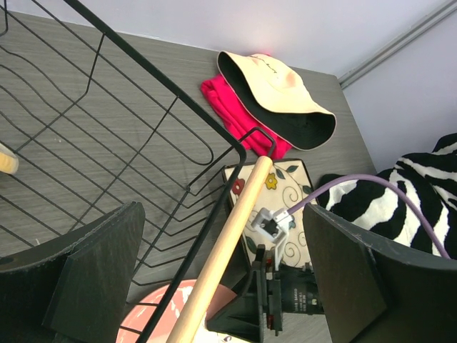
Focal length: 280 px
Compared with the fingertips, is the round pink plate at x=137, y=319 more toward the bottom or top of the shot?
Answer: The round pink plate at x=137, y=319 is closer to the bottom edge than the fingertips.
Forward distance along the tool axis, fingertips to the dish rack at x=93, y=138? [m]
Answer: Approx. 0.233 meters.
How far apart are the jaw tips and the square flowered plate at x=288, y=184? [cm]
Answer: Close to 42.6 centimeters.
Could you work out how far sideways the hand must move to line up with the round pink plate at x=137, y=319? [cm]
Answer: Approximately 11.8 centimeters to the left.
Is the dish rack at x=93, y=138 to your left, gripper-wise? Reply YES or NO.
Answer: YES
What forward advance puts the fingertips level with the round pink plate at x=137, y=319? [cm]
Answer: The round pink plate at x=137, y=319 is 0.5 centimeters ahead.
